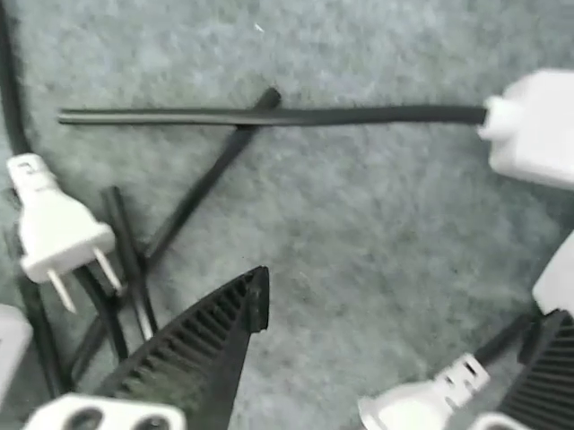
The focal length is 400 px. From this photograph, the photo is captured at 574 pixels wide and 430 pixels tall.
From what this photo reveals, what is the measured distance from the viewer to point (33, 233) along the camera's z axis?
11.8cm

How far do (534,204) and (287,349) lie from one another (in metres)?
0.093

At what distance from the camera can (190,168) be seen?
134 millimetres

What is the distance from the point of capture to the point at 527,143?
0.114 metres

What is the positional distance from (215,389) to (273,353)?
0.048m

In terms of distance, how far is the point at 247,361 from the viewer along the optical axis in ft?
0.439

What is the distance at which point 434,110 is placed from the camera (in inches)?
5.00

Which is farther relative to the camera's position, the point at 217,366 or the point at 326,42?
the point at 326,42

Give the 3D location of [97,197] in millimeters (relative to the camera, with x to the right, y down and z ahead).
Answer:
(-66, -6, 135)

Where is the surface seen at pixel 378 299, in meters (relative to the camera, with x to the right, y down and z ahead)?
(0.027, 0.028, 0.133)

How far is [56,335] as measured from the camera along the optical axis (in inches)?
5.25

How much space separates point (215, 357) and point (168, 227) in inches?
2.15

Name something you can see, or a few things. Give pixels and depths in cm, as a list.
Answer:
- prong-down plug (54, 225): 11.9 cm

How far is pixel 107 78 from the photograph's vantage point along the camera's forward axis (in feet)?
0.443

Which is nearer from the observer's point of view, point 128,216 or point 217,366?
point 217,366

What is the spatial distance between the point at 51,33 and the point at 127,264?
0.083 metres

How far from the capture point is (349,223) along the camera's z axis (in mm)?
133
